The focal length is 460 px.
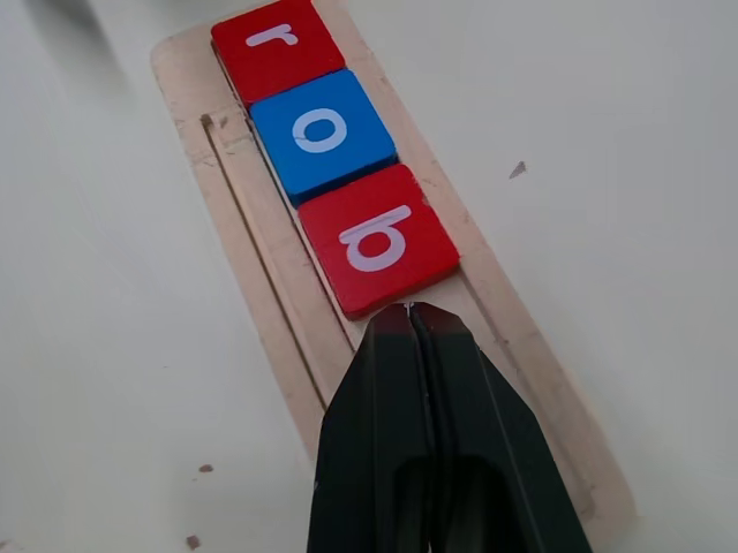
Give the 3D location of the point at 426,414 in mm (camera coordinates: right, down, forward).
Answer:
(9, 19, 64)

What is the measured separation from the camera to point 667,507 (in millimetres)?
99

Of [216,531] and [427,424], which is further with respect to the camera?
[216,531]

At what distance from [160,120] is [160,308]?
54 mm

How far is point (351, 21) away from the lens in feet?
0.42

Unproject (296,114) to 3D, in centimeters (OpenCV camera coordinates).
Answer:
(-1.7, -4.1, 11.5)

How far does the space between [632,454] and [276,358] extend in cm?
8.4

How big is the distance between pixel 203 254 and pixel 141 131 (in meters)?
0.04

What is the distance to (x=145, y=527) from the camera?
3.90 inches

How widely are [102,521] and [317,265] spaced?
7.4cm

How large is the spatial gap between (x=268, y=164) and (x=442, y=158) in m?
0.05

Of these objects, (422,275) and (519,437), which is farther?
(422,275)

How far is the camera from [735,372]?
107mm

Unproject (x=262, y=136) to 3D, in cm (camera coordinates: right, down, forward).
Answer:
(-2.5, -3.5, 11.3)

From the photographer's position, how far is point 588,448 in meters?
0.10

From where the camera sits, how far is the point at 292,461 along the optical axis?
0.335 ft

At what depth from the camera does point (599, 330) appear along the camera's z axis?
110mm

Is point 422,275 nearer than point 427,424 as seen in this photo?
No

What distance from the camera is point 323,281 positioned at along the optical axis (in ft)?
0.35

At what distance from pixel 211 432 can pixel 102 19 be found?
12.7cm

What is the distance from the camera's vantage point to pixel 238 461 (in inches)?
4.04
